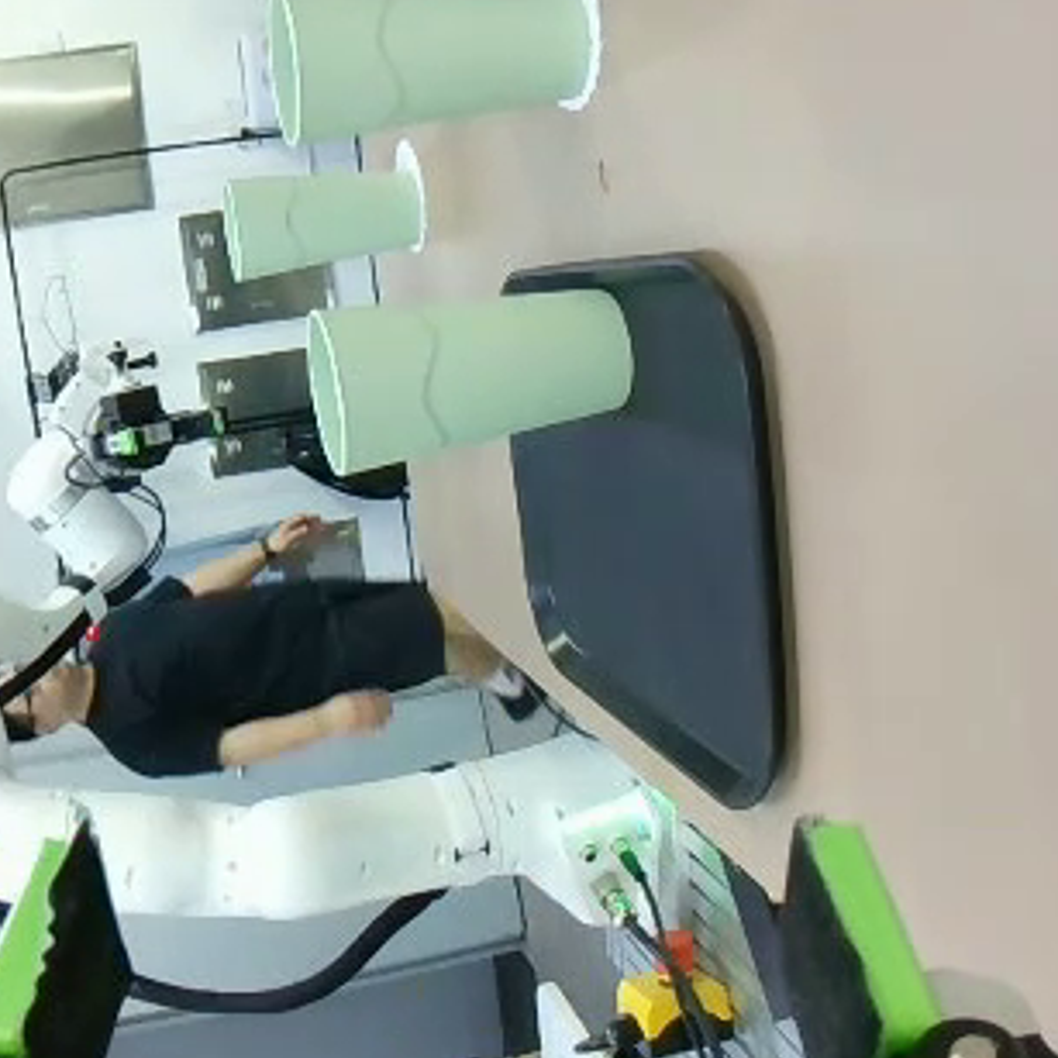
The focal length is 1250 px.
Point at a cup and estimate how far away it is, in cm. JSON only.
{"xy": [411, 380], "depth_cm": 60.4}
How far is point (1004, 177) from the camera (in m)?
0.34
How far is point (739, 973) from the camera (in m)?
0.99
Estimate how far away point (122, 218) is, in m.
4.16
